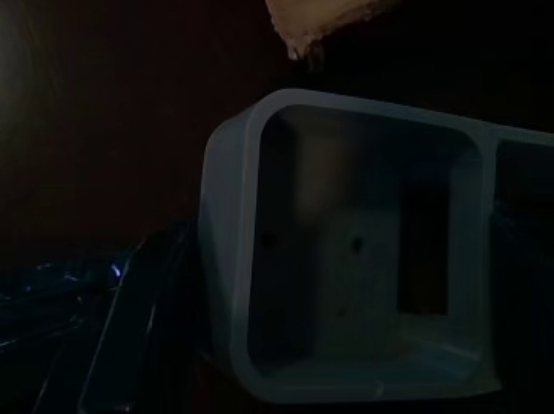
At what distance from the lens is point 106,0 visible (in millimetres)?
145

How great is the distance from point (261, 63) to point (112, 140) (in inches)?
1.54

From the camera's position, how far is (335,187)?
0.110 m

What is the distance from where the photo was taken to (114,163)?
14.0 centimetres

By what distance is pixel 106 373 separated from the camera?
72 millimetres

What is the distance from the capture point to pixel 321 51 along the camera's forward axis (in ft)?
0.468

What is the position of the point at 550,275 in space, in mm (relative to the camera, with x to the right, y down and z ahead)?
(37, 9, 85)

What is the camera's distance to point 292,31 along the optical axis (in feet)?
0.421

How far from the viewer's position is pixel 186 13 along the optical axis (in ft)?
0.483

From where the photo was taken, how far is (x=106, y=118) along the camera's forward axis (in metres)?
0.142

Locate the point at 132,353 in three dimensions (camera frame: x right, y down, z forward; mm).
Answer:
(-17, 17, 75)

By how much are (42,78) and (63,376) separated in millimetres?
89

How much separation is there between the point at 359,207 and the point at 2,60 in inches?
3.53

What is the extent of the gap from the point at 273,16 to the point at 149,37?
1.31 inches

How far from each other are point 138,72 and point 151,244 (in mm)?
63

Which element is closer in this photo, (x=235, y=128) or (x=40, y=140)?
(x=235, y=128)

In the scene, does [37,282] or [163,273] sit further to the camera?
[37,282]

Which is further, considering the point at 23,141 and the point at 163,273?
the point at 23,141

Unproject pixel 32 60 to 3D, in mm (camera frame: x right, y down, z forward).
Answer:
(-56, -34, 141)

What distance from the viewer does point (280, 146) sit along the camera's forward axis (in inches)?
4.02

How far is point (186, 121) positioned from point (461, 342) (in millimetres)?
77
